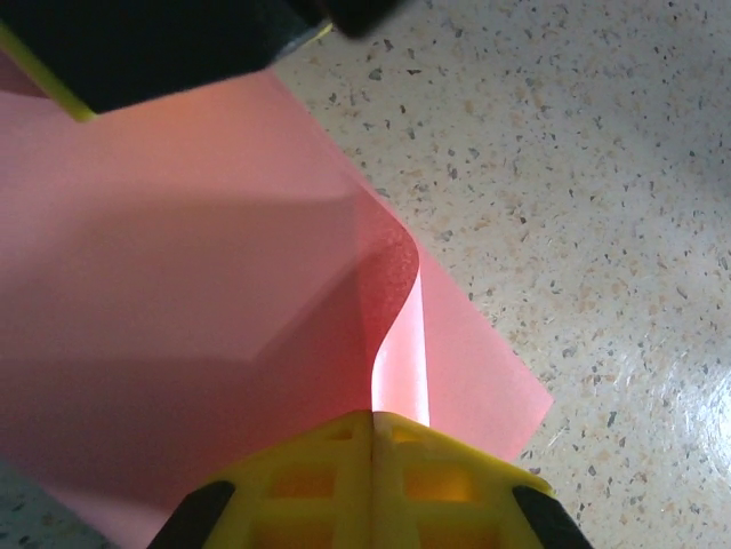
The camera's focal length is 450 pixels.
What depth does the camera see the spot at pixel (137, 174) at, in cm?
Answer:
10.0 cm
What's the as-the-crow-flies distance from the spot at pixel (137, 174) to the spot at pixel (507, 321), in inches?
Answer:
4.2 in
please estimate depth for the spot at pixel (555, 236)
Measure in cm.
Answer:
14.1 cm
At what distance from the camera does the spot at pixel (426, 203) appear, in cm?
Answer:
12.5 cm
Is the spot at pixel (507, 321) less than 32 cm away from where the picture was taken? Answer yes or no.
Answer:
yes
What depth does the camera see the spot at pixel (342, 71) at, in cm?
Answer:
11.8 cm
